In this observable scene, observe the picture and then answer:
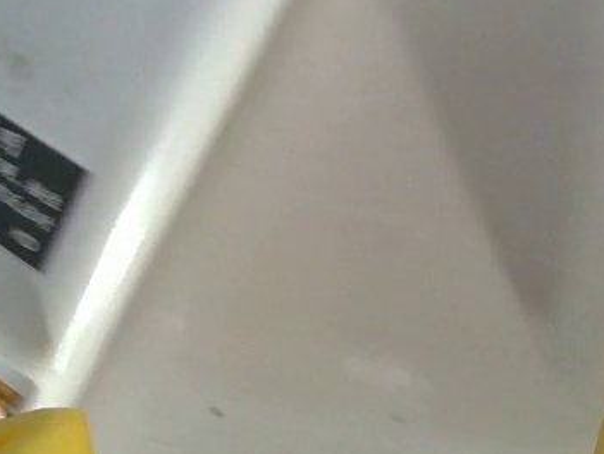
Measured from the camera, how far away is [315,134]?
0.097m

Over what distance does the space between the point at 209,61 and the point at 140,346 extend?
2.02 inches

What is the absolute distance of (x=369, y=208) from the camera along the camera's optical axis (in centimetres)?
9.7

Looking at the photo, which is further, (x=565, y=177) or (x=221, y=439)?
(x=221, y=439)

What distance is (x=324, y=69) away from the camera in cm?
9.4

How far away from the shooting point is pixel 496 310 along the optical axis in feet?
0.316

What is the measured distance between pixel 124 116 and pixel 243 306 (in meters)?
0.036

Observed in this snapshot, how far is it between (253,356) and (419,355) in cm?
2.6

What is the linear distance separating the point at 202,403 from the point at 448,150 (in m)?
0.059

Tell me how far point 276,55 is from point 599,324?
0.059 metres

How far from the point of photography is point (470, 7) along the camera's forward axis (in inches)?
3.38

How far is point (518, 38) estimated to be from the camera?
85 millimetres

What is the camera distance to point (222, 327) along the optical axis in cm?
10.9

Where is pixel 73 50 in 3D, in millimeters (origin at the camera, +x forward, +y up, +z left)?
(87, 23, 29)

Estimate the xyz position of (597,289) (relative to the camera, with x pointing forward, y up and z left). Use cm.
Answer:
(9.1, -0.9, -4.1)

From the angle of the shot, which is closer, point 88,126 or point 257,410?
point 88,126

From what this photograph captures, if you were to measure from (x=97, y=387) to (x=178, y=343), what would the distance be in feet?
0.062

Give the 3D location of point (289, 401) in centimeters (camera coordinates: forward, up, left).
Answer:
(11.0, -2.8, 0.2)

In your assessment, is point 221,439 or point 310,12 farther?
point 221,439

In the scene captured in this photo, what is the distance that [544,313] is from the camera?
9.4 cm

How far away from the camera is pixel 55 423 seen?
0.087m
